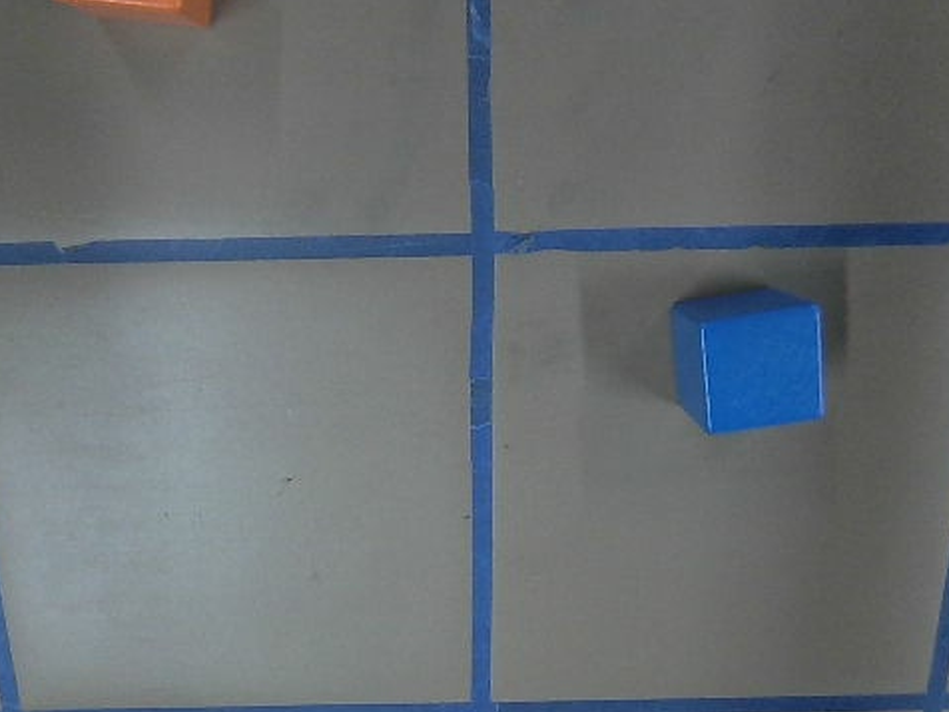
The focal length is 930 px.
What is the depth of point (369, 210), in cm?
41.0
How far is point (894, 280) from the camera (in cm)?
42.0
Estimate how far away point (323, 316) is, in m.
0.424
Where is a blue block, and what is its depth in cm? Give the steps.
Position in the image: (744, 348)
Edge pixels: (677, 367), (820, 353)
Apparent size = sqrt((820 - 677)**2 + (367 - 353)**2) = 144 px
True size ~ 6.0 cm
Distance from the camera = focal length * true size / apparent size = 930 * 6.0 / 144 = 38.8 cm
